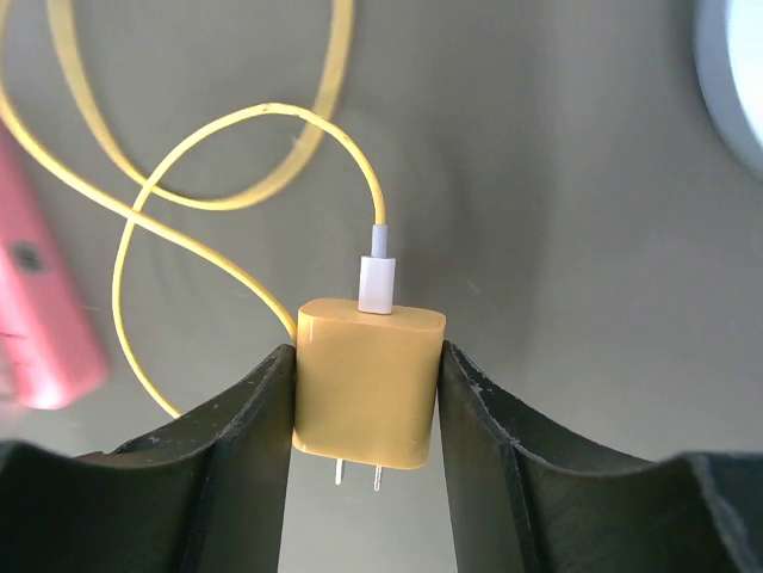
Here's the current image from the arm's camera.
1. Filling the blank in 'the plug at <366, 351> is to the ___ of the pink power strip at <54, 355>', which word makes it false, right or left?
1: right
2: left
2: left
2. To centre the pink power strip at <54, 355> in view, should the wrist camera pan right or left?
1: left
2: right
1: left
